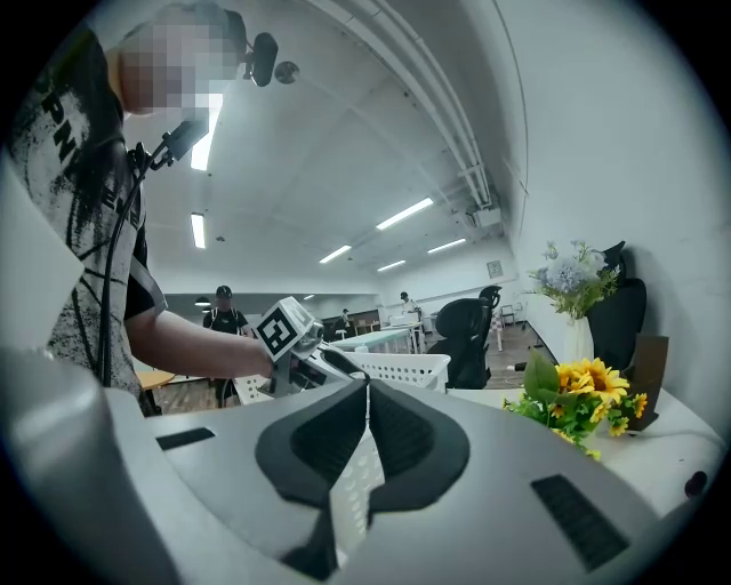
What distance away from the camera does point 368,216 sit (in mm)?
4232

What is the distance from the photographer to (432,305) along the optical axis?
5.552 meters

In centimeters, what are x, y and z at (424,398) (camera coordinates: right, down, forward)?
(2.7, 5.0, 7.4)

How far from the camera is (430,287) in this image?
5.554 meters

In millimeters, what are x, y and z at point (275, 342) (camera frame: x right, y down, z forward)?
(-131, 67, 224)

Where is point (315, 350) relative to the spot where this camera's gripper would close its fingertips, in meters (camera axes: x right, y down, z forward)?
(-0.078, 0.037, 0.162)

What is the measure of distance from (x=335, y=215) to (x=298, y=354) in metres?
4.362

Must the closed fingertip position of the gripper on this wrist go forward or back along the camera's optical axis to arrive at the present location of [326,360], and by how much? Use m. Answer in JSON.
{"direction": "forward", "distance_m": 0.151}

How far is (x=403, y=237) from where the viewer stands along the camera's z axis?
17.906ft

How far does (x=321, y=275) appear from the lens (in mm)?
5513

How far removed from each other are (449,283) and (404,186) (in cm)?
339.1

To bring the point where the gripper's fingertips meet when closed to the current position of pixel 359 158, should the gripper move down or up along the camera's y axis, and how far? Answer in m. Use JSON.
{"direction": "up", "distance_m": 2.375}

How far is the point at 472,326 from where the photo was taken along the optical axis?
2.231 feet

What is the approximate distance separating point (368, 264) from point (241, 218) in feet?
13.933

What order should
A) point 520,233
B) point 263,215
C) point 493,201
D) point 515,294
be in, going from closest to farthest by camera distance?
1. point 520,233
2. point 493,201
3. point 263,215
4. point 515,294

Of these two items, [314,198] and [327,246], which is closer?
[314,198]

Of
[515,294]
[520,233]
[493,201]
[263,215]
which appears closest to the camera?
[520,233]

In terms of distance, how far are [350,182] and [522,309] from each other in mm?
5991

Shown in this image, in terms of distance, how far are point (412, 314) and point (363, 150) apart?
345.3 centimetres

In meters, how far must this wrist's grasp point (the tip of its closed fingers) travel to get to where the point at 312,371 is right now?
0.160

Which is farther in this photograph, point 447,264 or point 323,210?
point 447,264

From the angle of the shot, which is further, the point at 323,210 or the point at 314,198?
the point at 323,210

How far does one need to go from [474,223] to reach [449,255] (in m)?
1.675

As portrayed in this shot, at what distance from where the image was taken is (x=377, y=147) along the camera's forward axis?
230.3cm

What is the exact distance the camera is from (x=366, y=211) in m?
4.044

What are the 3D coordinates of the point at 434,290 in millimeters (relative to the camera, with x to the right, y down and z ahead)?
(2203, -134, 5496)

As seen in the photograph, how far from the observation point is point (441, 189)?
10.653 ft
